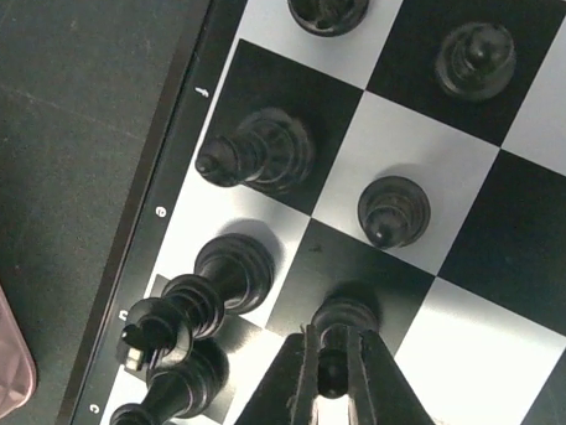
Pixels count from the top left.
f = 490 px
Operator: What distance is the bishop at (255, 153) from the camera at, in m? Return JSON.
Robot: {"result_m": 0.091}
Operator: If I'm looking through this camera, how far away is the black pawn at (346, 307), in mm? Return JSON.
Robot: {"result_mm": 111}
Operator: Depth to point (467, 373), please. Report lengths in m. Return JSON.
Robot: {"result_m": 0.110}
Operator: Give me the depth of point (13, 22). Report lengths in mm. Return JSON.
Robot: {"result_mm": 147}
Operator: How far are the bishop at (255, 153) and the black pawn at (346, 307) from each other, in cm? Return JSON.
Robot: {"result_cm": 4.3}
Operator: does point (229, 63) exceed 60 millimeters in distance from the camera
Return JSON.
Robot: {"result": true}
